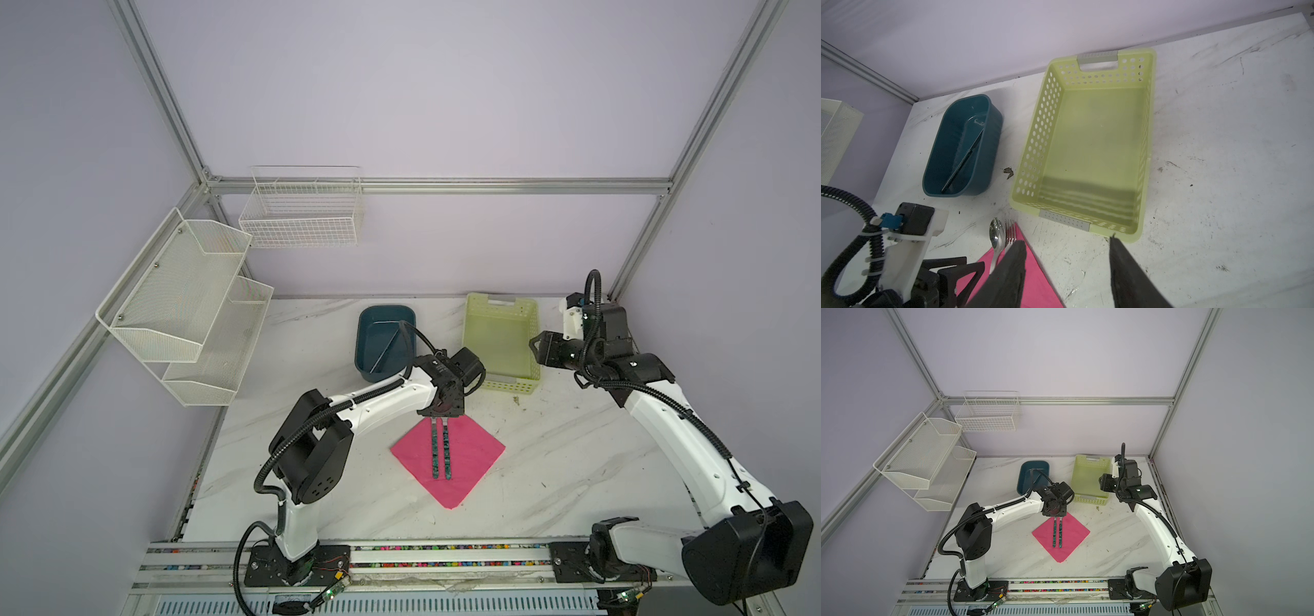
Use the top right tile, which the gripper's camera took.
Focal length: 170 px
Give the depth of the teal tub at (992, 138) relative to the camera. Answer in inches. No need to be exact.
17 inches
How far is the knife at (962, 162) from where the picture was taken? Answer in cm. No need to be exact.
46 centimetres
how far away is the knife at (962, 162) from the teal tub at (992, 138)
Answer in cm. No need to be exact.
11 centimetres
